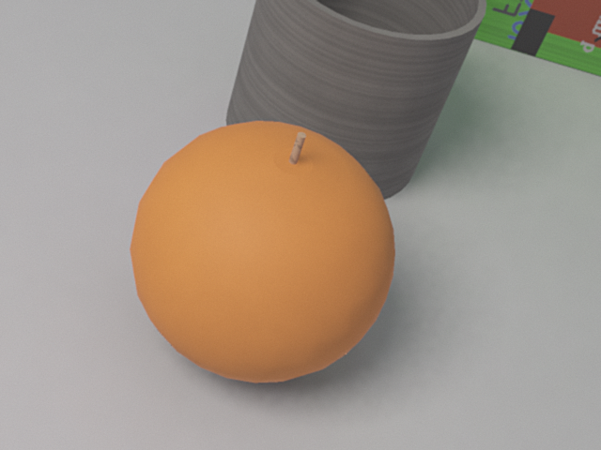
Of the spot at pixel (223,233) and the spot at pixel (130,292), the one in front from the camera's view is the spot at pixel (223,233).
The spot at pixel (287,138) is at a depth of 0.300 metres.
Measured from the camera, the closer of the spot at pixel (237,239) and the spot at pixel (576,66) is the spot at pixel (237,239).
Depth comparison of the spot at pixel (162,127) and the spot at pixel (182,304): the farther is the spot at pixel (162,127).
The actual distance between the spot at pixel (576,66) and the spot at pixel (182,304) is close to 0.311 metres.
